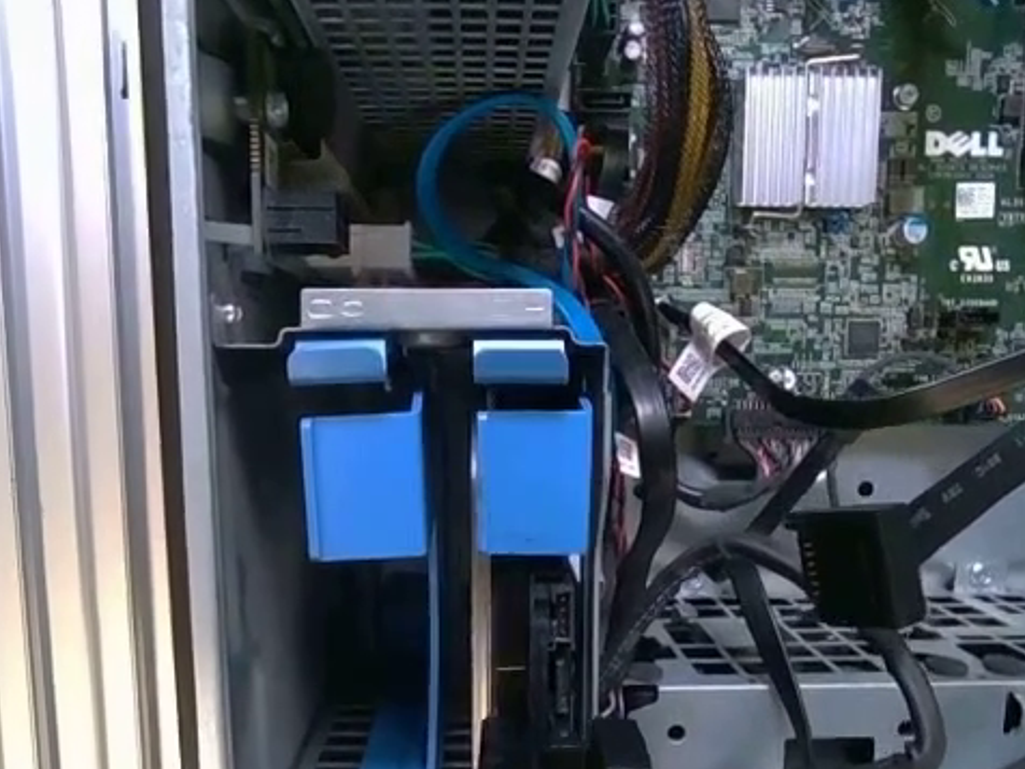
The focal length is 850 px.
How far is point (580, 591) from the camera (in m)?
0.162
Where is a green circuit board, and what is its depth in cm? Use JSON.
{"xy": [1023, 261], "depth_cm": 28.4}
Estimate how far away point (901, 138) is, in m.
0.277
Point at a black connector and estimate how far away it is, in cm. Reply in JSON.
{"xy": [862, 569], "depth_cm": 9.9}
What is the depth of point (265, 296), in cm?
16.1
